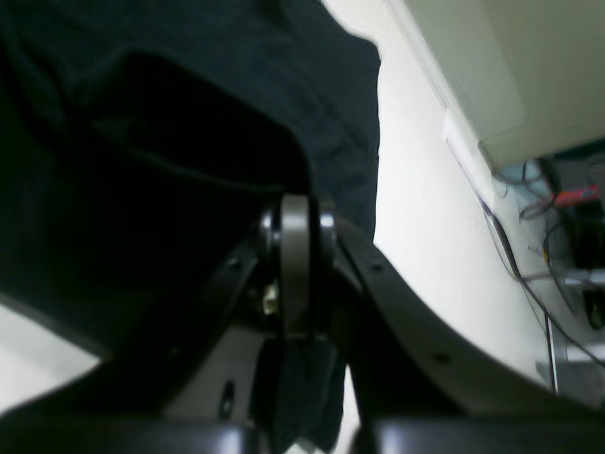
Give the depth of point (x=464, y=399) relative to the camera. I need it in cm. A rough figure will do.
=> approximately 5 cm
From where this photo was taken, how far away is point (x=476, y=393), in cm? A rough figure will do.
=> approximately 5 cm
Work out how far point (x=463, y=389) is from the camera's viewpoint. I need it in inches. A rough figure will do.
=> approximately 2 in
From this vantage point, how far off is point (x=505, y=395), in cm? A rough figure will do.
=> approximately 5 cm
